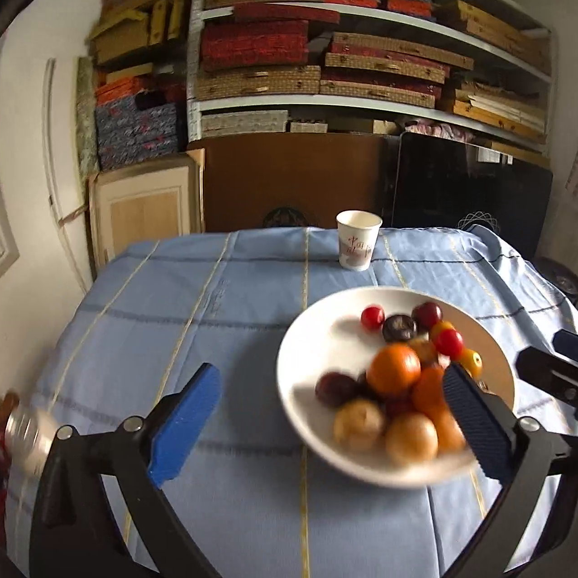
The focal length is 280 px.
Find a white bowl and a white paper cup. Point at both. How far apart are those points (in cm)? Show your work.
White bowl: at (299, 354), depth ≈ 28.6 cm
White paper cup: at (358, 245), depth ≈ 44.0 cm
Difference across the image ≈ 15.8 cm
Depth difference = 44.0 − 28.6 = 15.4 cm
Distance = √(difference across the image² + depth difference²) = √(15.8² + 15.4²) = 22.1 cm
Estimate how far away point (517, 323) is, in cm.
37.5
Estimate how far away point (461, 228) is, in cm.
126.1
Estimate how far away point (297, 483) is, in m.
0.196
